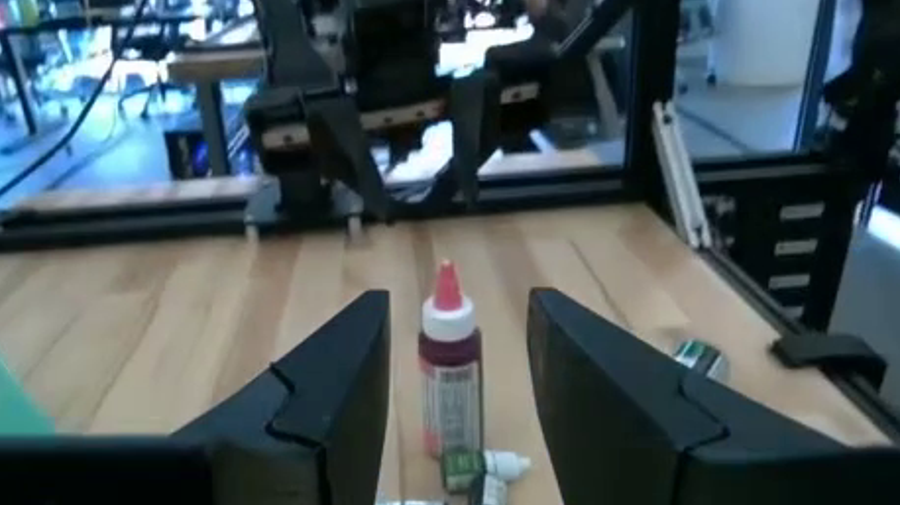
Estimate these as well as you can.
**tell me up or down in the wrist image to point at the seemingly dark-red white-capped dropper bottle
a. up
b. down**
b

**How far must you still advance to be level with the seemingly dark-red white-capped dropper bottle?
a. 18.8 centimetres
b. 13.2 centimetres**
a

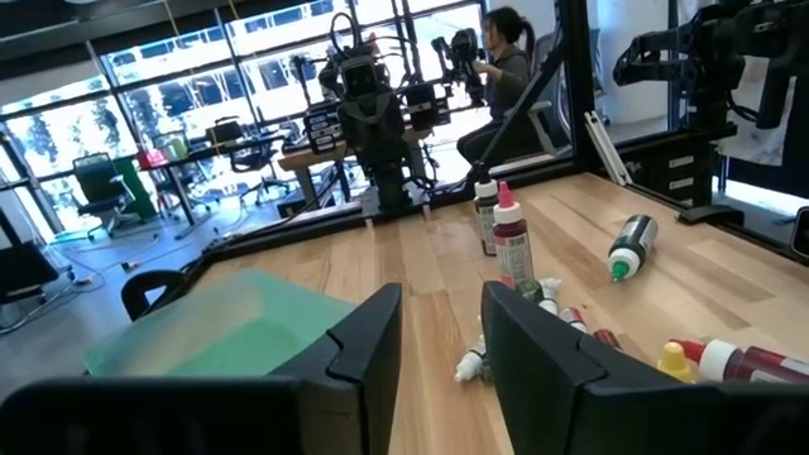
**tell me up or down in the wrist image to point at the yellow cap
a. down
b. up**
a

**How far must you still advance to be level with the yellow cap?
a. 2.5 centimetres
b. 1.1 centimetres
c. 1.7 centimetres
d. 3.6 centimetres**
d

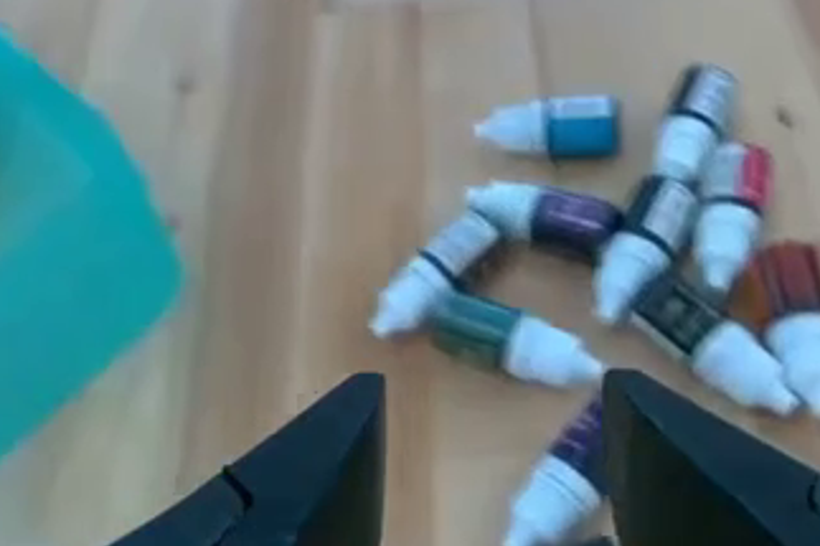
**How far must you still advance to be level with the small dark food coloring bottle at (567, 222)?
a. 13.8 centimetres
b. 8.6 centimetres**
a

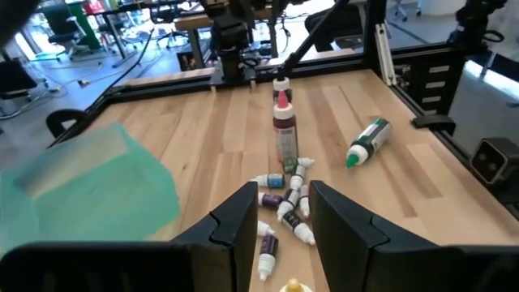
**How far must you still advance to be level with the placed bottle at (374, 136)?
a. 119.6 centimetres
b. 246.9 centimetres
c. 58.0 centimetres
d. 28.1 centimetres**
d

